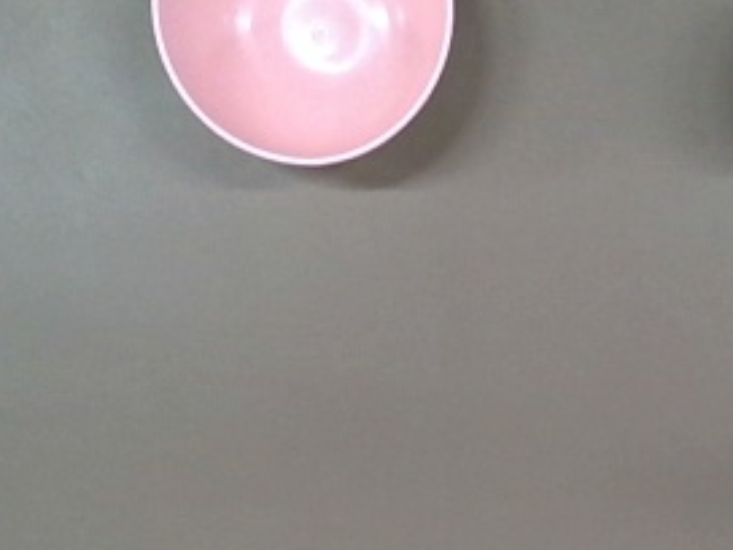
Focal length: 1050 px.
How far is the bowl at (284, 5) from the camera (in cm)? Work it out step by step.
Actual size ≈ 13.5 cm
Edges: (152, 5), (451, 5)
Apparent size = 451 - 152 = 299 px
Distance = focal length * actual size / apparent size = 1050 * 13.5 / 299 = 47.4 cm
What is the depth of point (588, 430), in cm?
55.3
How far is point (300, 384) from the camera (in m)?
0.552
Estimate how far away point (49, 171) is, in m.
0.534
